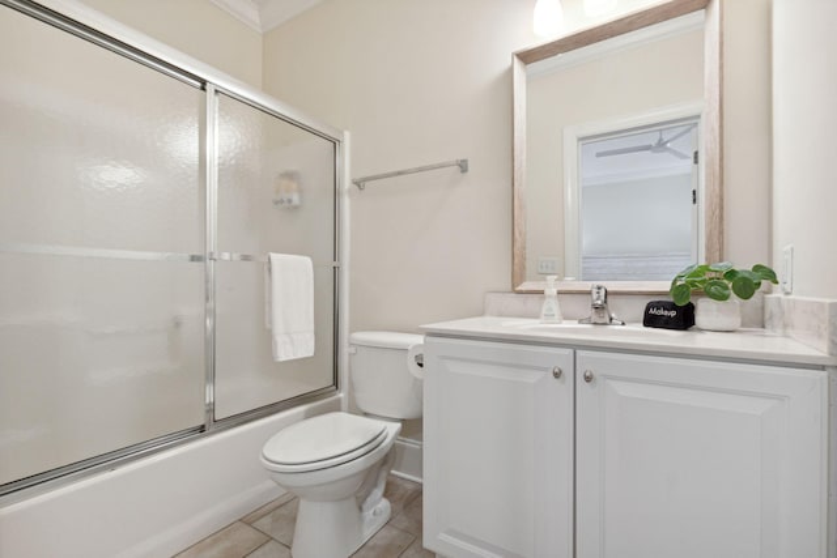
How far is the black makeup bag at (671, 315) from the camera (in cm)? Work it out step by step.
Opposite edges: (643, 313), (694, 317)
Physical size ~ 15.5 cm
Size in pixels = sqrt((694 - 643)**2 + (317 - 313)**2) = 51 px
Focal length ~ 390 px
Distance = focal length * physical size / size in pixels = 390 * 15.5 / 51 = 118.5 cm
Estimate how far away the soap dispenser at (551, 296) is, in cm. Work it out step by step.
Opposite edges: (551, 274), (551, 323)
Physical size ~ 16.9 cm
Size in pixels = 323 - 274 = 49 px
Distance = focal length * physical size / size in pixels = 390 * 16.9 / 49 = 134.5 cm
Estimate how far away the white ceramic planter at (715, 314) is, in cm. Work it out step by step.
Opposite edges: (694, 314), (741, 314)
Physical size ~ 12.9 cm
Size in pixels = 741 - 694 = 47 px
Distance = focal length * physical size / size in pixels = 390 * 12.9 / 47 = 107.0 cm
